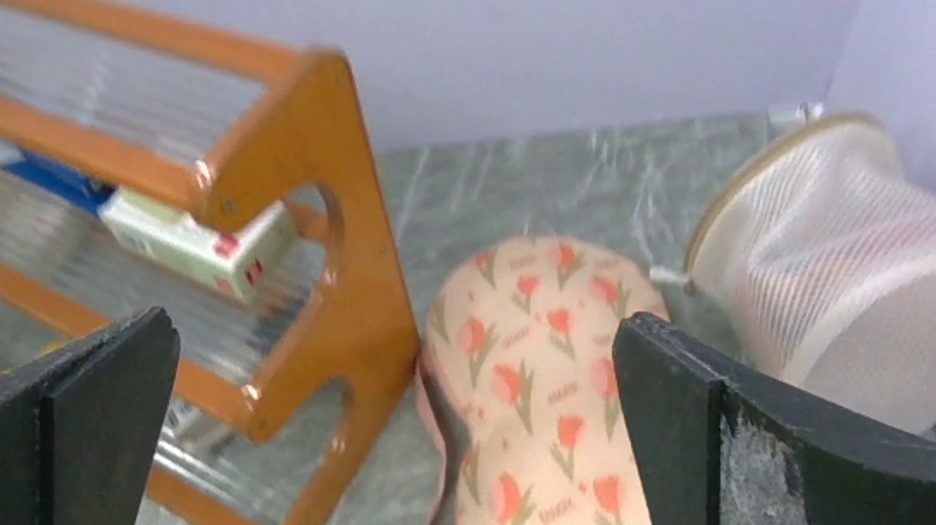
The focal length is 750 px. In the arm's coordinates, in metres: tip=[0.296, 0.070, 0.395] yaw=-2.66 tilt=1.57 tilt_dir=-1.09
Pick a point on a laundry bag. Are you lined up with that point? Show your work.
Laundry bag: pixel (873, 302)
Going straight down, the gripper lands: below the picture
Error right in the picture ≈ 0.228 m
Error up in the picture ≈ 0.161 m
Picture right, in the arm's axes = (cos(yaw), sin(yaw)) = (cos(-2.66), sin(-2.66)) = (-0.886, -0.463)
Picture up, in the arm's axes = (-sin(yaw), cos(yaw)) = (0.463, -0.886)
Move = error right × picture right + error up × picture up = 0.228 × (-0.886, -0.463) + 0.161 × (0.463, -0.886) = (-0.127, -0.248) m
Goal = tip + move = (0.296, 0.070) + (-0.127, -0.248) = (0.169, -0.178) m
Distance to move = √((-0.127)² + (-0.248)²) = 0.279 m
Lined up (within 0.02 m)? 0.279 ≥ 0.02, so no
